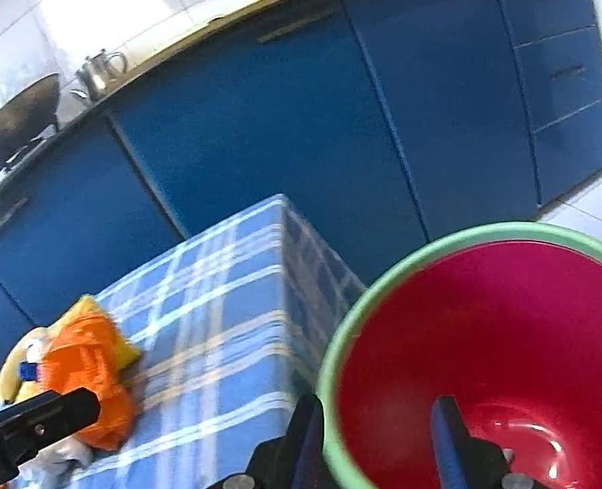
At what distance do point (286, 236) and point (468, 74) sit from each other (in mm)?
656

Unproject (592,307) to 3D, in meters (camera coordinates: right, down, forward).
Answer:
(0.225, 0.044, 0.260)

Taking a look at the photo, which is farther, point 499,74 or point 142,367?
point 499,74

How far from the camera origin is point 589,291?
25.8 cm

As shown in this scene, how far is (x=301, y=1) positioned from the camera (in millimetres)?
671

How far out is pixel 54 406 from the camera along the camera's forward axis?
160 mm

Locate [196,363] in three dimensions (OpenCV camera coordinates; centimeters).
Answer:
(-8.7, 9.3, 31.8)

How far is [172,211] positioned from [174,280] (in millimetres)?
327

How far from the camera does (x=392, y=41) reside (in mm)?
749

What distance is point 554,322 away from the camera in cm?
30.0

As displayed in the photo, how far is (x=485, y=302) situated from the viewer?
1.079 feet

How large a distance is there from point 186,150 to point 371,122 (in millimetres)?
365

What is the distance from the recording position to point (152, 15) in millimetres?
1020

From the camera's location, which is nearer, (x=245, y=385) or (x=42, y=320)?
(x=245, y=385)

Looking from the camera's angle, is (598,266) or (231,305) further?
(231,305)

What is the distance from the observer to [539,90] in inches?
35.00

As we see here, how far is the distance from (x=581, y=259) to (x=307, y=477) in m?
0.272

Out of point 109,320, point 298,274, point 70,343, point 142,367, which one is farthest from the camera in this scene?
point 298,274

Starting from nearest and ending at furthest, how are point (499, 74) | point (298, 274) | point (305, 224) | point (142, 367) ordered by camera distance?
point (142, 367)
point (298, 274)
point (305, 224)
point (499, 74)

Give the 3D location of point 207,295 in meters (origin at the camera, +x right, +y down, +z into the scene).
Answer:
(-0.092, 0.048, 0.396)

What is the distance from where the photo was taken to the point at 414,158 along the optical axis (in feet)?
2.850

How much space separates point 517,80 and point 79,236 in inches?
40.32

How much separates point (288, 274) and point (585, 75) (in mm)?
1100
